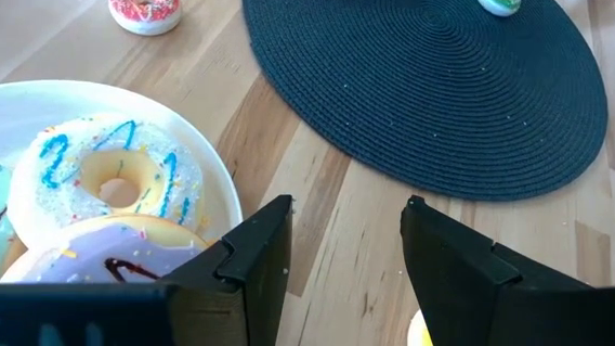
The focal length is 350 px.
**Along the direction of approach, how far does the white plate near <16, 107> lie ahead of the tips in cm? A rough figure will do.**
10cm

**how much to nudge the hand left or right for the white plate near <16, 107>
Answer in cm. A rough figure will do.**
18cm left

